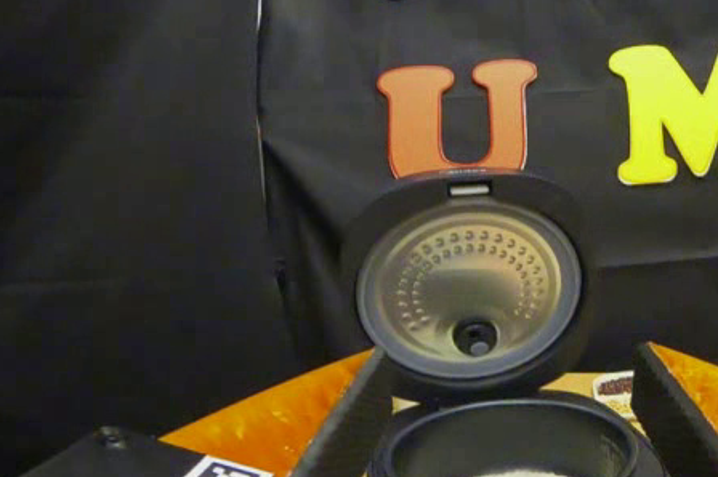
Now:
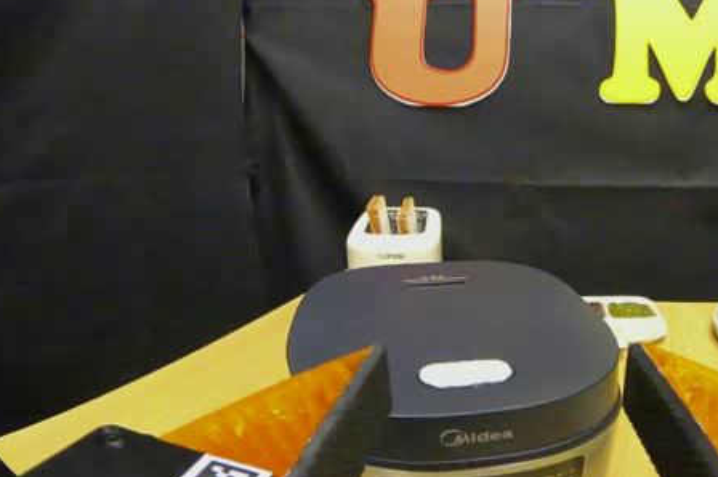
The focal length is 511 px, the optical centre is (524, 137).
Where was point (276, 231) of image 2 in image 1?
[306, 323]
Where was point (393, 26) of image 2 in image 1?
[409, 122]
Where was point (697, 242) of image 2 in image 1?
out of view
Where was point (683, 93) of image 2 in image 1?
[700, 168]
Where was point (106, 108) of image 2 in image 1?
[128, 209]
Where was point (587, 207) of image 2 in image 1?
[615, 286]
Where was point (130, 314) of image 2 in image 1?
[168, 407]
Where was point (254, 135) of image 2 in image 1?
[277, 230]
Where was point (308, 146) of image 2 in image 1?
[333, 240]
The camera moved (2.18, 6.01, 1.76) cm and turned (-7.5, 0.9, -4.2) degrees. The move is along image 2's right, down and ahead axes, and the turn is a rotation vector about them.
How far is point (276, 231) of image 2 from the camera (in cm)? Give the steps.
In image 1: (306, 323)
Lens distortion: too large to triangulate
Depth by eye ≈ 99.6 cm
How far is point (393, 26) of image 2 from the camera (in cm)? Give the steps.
In image 1: (409, 122)
Lens distortion: too large to triangulate
Depth by eye ≈ 96.3 cm
